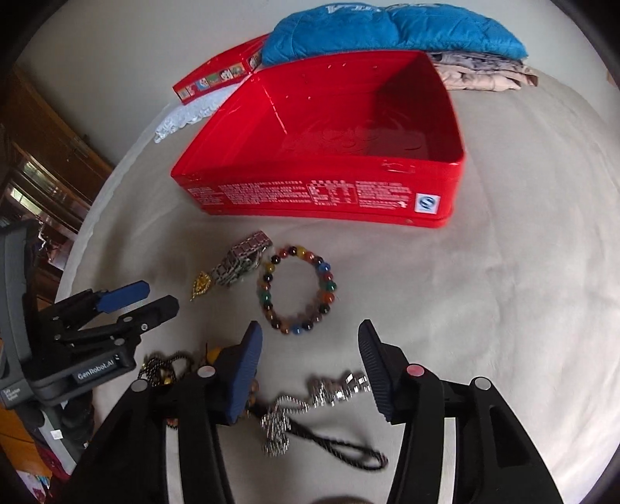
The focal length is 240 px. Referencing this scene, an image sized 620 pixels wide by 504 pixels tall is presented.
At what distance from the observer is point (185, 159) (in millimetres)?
204

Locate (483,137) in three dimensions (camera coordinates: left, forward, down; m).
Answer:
(-0.191, 0.182, -0.139)

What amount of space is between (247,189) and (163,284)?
143mm

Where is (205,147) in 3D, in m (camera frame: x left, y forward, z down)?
(0.117, 0.225, -0.131)

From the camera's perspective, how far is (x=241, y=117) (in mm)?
268

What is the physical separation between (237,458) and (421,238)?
0.724 ft

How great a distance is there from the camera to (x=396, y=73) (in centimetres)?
22.2

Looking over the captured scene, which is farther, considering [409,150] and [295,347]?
[409,150]

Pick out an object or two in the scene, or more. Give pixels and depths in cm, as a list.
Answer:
- bed (503, 291): 12.7 cm

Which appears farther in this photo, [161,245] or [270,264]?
[161,245]

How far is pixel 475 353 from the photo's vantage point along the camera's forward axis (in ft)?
0.392

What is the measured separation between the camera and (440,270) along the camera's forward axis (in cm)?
14.9

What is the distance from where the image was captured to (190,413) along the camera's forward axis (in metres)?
0.052

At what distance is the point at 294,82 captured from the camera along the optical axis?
27.6cm

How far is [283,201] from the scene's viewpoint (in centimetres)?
18.7

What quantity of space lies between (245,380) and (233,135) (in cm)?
28.9

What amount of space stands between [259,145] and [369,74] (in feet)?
0.593

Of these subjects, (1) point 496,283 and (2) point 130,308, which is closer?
(1) point 496,283
